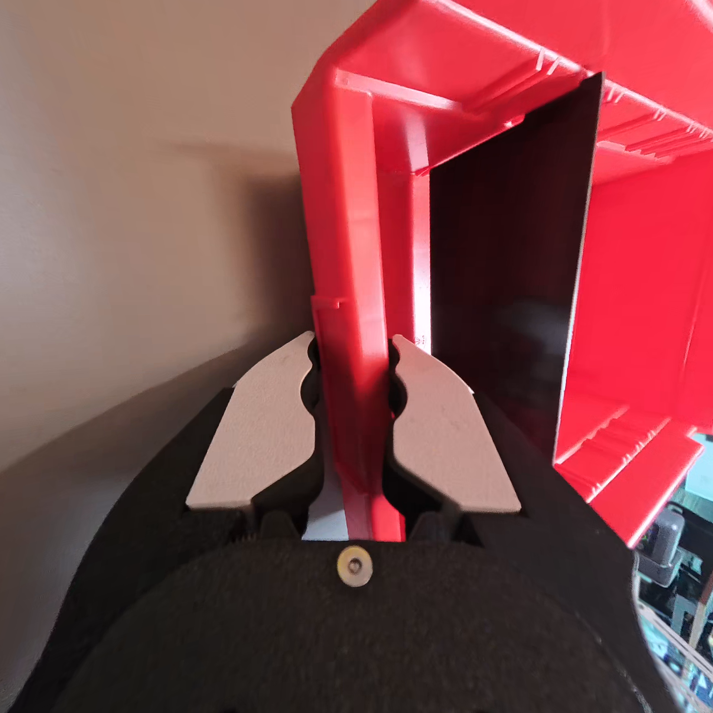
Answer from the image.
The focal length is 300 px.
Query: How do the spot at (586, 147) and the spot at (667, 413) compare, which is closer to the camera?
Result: The spot at (586, 147) is closer to the camera.
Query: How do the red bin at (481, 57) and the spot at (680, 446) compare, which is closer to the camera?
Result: The red bin at (481, 57) is closer to the camera.
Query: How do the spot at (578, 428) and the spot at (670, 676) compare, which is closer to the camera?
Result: The spot at (578, 428) is closer to the camera.
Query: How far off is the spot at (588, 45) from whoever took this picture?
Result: The spot at (588, 45) sits about 8 centimetres away.
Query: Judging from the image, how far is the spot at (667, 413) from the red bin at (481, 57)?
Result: About 31 centimetres apart.
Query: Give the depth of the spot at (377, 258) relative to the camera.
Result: Around 10 centimetres.
